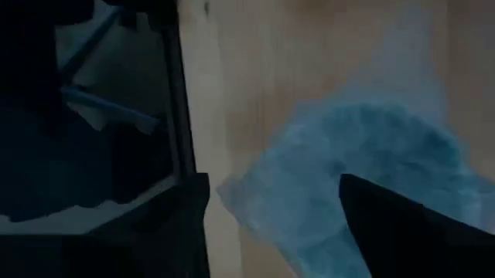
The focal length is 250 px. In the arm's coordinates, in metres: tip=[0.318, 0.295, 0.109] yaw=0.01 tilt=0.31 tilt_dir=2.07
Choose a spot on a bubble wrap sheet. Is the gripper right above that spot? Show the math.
Bubble wrap sheet: pixel (363, 170)
Going straight down, the gripper lands at: (279, 152)
Error right in the image ≈ 0.070 m
Error up in the image ≈ -0.014 m
Image right, in the arm's axes = (cos(yaw), sin(yaw)) = (cos(0.01), sin(0.01)) = (1.000, 0.010)
Image up, in the arm's axes = (-sin(yaw), cos(yaw)) = (-0.010, 1.000)
Move = error right * image right + error up * image up = 0.070 * (1.000, 0.010) + (-0.014) * (-0.010, 1.000) = (0.070, -0.013) m
Target = tip + move = (0.318, 0.295) + (0.070, -0.013) = (0.388, 0.282) m
Length of the move = sqrt(0.070^2 + (-0.013)^2) = 0.071 m
Lined up (within 0.02 m)? 0.071 >= 0.02, so no
